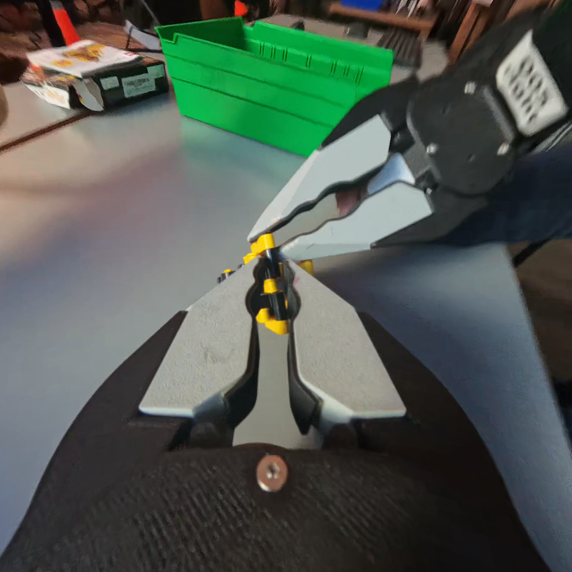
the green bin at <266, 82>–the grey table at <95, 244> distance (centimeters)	28.1
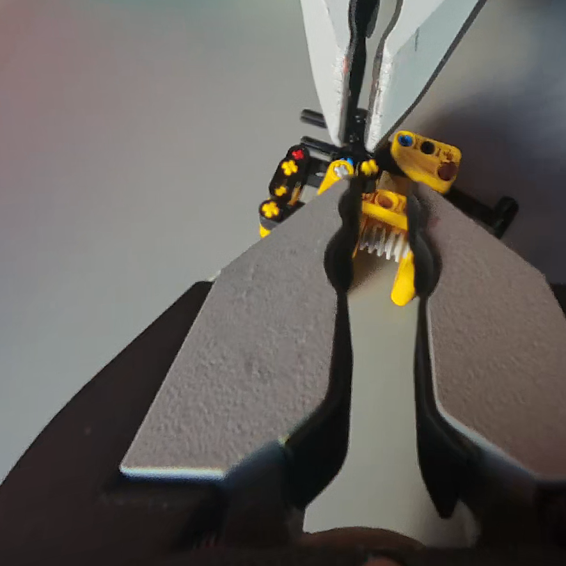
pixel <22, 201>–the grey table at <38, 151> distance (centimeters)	2.9
